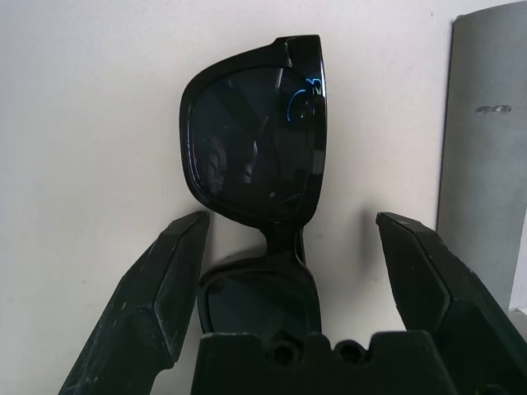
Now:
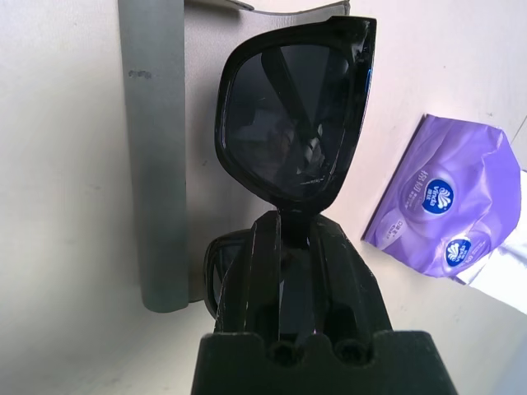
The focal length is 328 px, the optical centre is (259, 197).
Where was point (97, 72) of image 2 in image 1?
[432, 116]
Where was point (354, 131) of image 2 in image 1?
on the gripper
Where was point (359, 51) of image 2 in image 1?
moved
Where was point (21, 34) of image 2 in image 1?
[382, 92]
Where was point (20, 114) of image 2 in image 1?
[368, 163]
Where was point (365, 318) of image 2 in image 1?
on the gripper
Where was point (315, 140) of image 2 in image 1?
moved
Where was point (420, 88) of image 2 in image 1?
out of view
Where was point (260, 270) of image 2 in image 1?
on the gripper
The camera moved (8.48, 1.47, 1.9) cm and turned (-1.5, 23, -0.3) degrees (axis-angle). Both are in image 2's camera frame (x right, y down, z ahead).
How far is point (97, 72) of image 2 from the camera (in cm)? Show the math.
Match in image 1: (432, 116)
Lens distortion: small
With the camera's turn undone = (432, 116) rotated by (1.5, -23, 0.3) degrees = (288, 117)
Disparity in x = 288 - 97 = 191 px
Pixels from centre = 288 - 259 = 29 px
Depth = (focal length * move right - pixels from centre * move ahead) / disparity = (328 * 8.48 - 29 * 1.9) / 191 = (2781.44 - 55.1) / 191 = 2726.34 / 191 = 14.3 cm
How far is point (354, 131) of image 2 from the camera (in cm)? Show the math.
Match in image 1: it moves with the camera, so can't triangulate
Depth ≈ 11.0 cm
